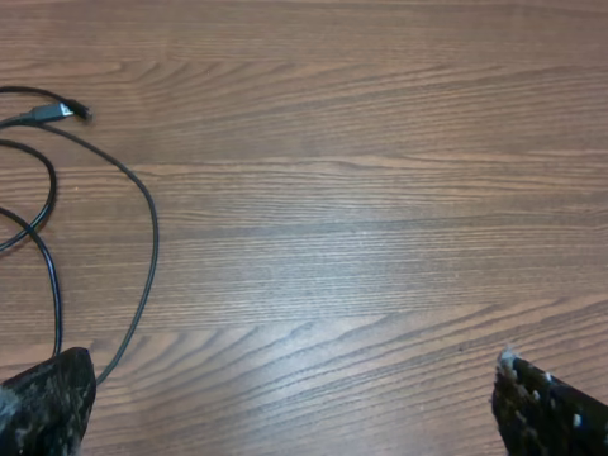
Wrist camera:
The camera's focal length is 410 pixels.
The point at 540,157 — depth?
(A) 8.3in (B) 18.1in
B
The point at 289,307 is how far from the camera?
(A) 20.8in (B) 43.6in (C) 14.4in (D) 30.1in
C
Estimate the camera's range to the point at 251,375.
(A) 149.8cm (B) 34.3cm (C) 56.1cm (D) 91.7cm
B
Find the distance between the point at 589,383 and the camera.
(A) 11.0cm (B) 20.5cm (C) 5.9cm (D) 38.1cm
D
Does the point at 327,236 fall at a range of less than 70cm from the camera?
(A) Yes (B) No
A
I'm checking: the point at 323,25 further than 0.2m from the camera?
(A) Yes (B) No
A
